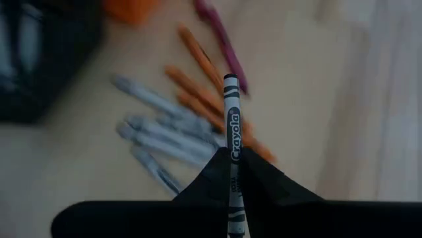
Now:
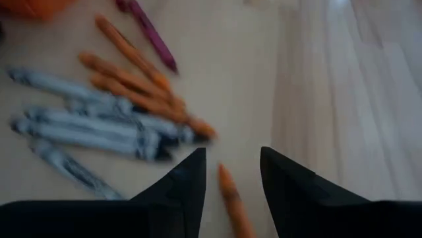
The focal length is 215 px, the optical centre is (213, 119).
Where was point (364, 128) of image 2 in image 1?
[409, 173]
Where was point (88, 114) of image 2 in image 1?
[176, 130]
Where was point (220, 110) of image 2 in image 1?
[281, 137]
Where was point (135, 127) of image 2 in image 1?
[212, 146]
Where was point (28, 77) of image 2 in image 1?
[128, 88]
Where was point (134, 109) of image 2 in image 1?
[211, 129]
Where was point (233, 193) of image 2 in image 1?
hidden
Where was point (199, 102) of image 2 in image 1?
[264, 127]
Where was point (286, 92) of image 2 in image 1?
[342, 127]
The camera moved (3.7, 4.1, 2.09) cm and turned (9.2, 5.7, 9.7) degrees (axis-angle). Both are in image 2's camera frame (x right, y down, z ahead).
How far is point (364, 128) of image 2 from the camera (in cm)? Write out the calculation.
In image 1: (409, 173)
Lens distortion: small
With the camera's turn undone = (409, 173) rotated by (-9.2, -5.7, -9.7) degrees = (388, 174)
Parallax in y = 174 - 128 = 46 px
Pixels from centre = 174 - 119 = 55 px
Depth = (focal length · move down - pixels from centre · move ahead) / parallax = (215 · 4.1 - 55 · 2.09) / 46 = (881.5 - 114.95) / 46 = 766.55 / 46 = 16.7 cm
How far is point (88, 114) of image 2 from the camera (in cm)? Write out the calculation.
In image 1: (176, 130)
Lens distortion: small
With the camera's turn undone = (176, 130) rotated by (-9.2, -5.7, -9.7) degrees = (158, 174)
Parallax in x = 158 - 88 = 70 px
Pixels from centre = 158 - 213 = -55 px
Depth = (focal length · move right - pixels from centre · move ahead) / parallax = (215 · 3.7 - (-55) · 2.09) / 70 = (795.5 - (-114.95)) / 70 = 910.45 / 70 = 13.0 cm
